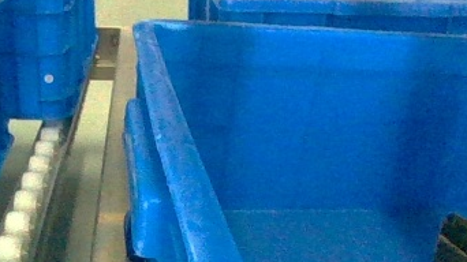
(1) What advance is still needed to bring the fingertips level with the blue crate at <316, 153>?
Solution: 29.9 cm
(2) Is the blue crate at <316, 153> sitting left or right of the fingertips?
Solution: right
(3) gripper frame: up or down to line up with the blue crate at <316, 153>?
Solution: down
